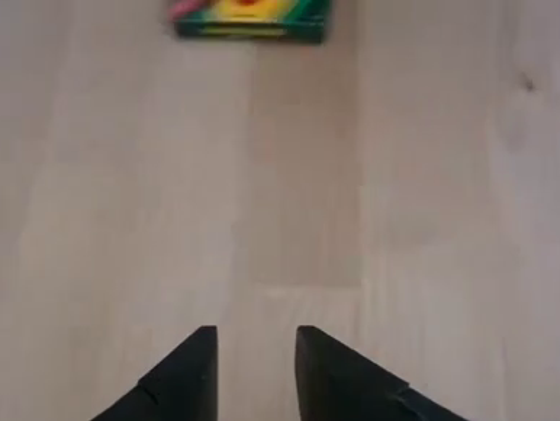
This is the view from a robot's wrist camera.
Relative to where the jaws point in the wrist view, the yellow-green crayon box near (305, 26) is 0.084 m up.
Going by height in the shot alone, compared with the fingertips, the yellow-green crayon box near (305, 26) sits higher.
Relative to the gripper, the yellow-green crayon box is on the right.
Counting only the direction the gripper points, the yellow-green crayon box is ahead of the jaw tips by 0.135 m.
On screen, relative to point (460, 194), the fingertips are lower.
